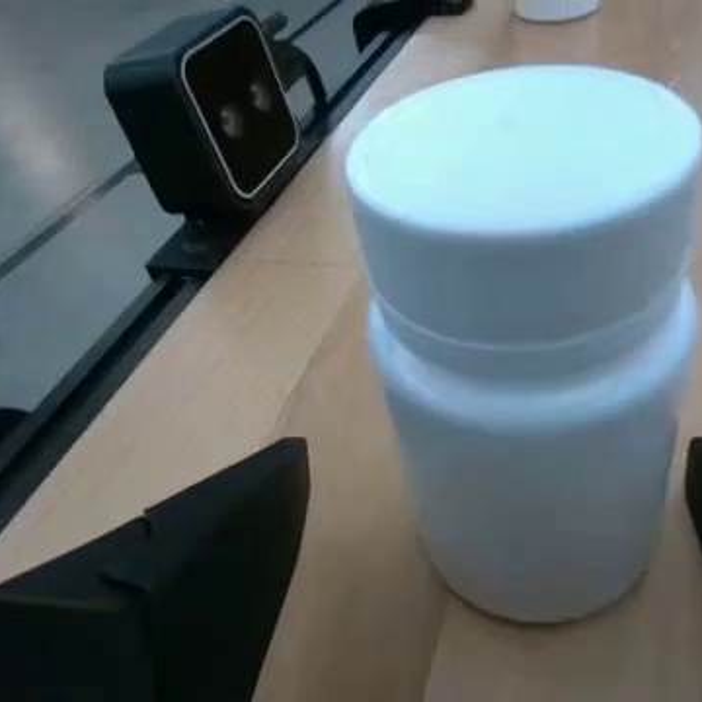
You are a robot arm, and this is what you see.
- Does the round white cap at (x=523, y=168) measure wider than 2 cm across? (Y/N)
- Y
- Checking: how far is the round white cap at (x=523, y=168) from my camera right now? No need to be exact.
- 6 cm
